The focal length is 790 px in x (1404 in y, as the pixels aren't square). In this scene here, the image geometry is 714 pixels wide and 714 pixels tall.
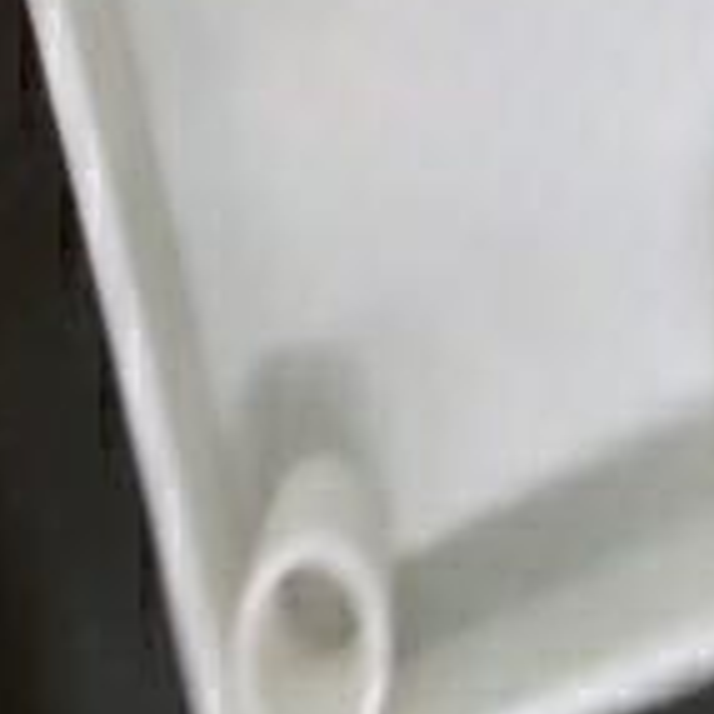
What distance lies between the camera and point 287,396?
0.185 metres

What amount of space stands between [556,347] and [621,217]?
0.022 m

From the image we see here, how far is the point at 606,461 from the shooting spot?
182 mm

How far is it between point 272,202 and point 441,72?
0.134 ft

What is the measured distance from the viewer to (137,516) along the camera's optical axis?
0.194 m

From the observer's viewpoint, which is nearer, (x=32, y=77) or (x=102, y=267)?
(x=102, y=267)

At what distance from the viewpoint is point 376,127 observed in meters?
0.174

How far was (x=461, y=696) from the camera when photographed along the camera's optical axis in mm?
173

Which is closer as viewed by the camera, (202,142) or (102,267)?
(102,267)

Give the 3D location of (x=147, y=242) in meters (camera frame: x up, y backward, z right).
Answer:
(0.013, -0.165, -0.042)

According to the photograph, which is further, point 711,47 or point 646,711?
point 646,711

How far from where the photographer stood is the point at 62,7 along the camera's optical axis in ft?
0.488

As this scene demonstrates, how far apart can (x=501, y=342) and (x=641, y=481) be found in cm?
3.9

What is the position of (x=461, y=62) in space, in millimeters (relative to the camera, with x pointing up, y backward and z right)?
(36, -171, 23)

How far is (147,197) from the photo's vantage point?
169mm

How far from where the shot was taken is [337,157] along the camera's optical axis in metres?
0.175

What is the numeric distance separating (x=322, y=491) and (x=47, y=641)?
7.7cm

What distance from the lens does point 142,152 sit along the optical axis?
0.170m

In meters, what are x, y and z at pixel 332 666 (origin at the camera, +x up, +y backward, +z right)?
(-0.040, -0.183, -0.006)

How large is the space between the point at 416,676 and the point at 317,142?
0.240ft

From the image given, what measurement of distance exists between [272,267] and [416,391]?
0.120 ft
